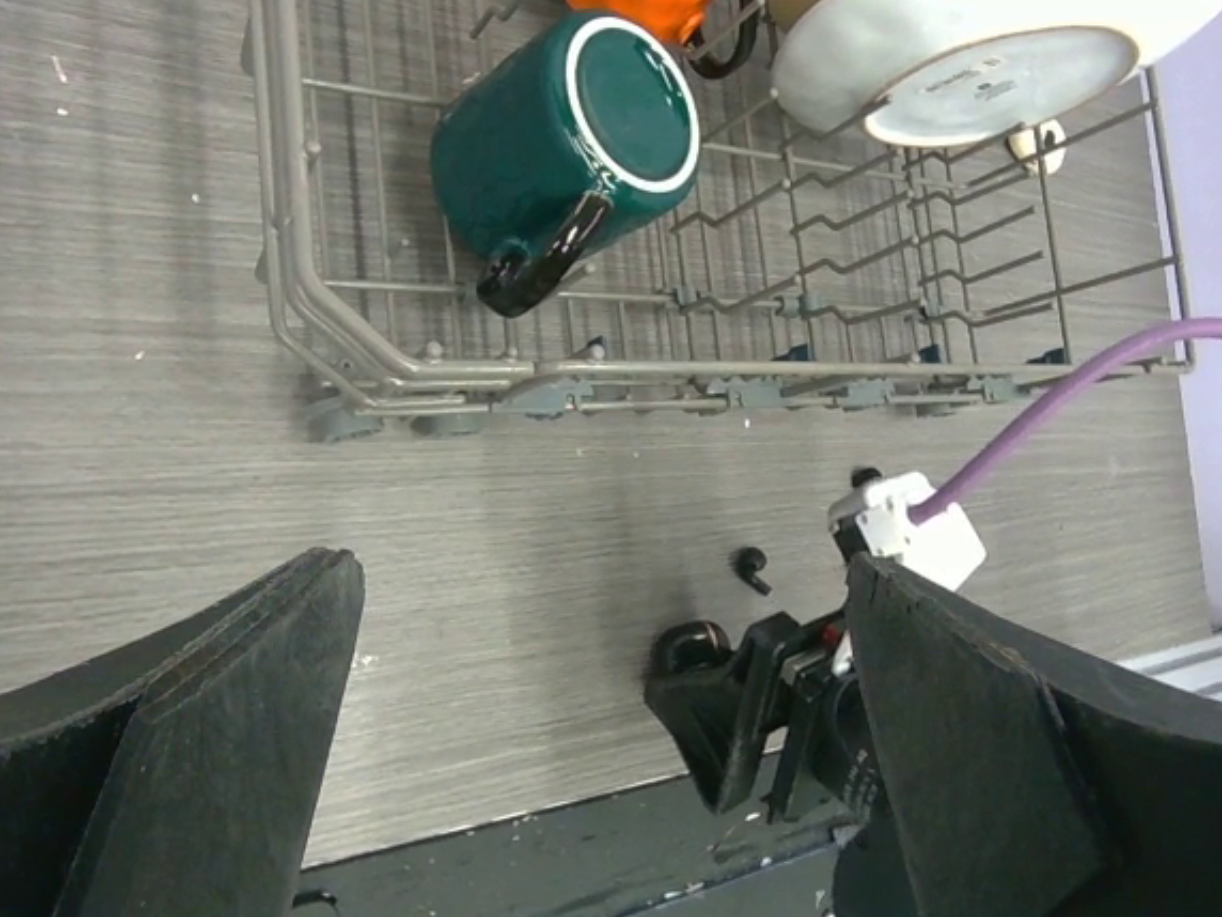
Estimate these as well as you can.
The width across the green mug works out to 7.8cm.
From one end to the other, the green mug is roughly 11.5cm.
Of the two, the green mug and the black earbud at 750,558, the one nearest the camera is the green mug.
